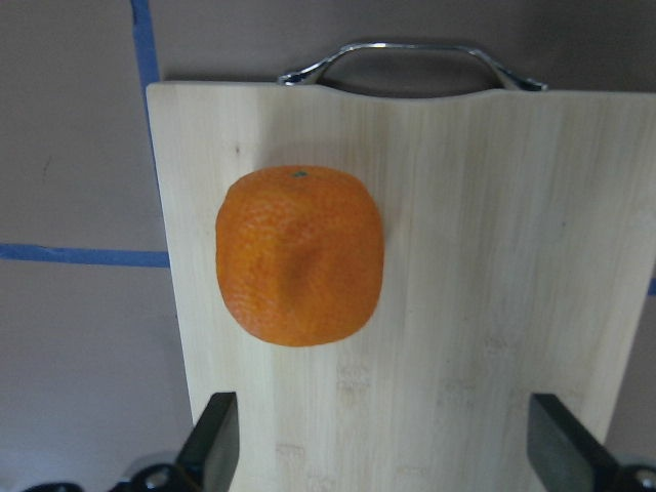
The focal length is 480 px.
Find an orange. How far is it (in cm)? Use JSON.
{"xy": [301, 241], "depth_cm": 17.1}
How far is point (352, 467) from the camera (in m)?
0.298
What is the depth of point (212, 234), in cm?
24.9
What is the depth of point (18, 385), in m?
0.333
